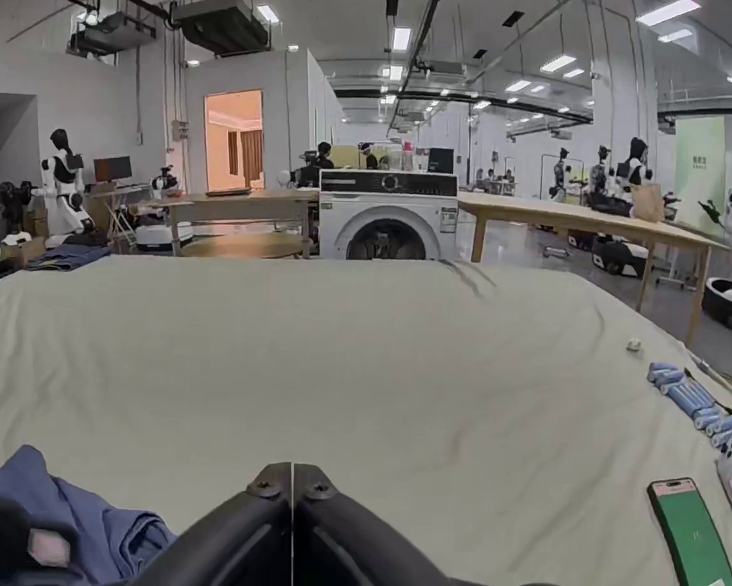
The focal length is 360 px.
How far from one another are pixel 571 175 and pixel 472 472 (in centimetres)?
696.0

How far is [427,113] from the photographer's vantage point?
7.297 meters

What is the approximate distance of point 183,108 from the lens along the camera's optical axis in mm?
5451

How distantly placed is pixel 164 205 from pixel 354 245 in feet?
3.091

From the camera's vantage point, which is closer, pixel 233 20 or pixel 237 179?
pixel 233 20

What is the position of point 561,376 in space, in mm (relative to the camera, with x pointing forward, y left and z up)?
(513, -311, -123)

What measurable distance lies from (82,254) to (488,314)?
1.282 m

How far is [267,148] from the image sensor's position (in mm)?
5987

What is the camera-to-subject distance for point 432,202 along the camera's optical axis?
58.05 inches

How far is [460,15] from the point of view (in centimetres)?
689.5

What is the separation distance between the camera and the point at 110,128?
4450mm

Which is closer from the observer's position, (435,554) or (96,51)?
(435,554)

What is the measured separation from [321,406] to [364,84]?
899.2 centimetres

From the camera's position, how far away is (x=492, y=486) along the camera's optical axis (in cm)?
31.1

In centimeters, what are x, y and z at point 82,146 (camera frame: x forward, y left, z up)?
(392.3, 408.3, 229.8)

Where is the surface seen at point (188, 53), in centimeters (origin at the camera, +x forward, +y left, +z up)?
(524.2, 305.9, 458.6)

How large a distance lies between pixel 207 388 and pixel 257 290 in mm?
404

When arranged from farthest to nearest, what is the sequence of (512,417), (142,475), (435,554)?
(512,417)
(142,475)
(435,554)

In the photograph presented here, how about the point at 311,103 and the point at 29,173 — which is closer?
the point at 29,173

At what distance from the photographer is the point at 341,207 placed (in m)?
1.486

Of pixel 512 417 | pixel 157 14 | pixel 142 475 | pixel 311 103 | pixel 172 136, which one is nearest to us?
pixel 142 475

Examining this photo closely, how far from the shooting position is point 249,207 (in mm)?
1581

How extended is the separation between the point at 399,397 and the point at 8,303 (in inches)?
38.45
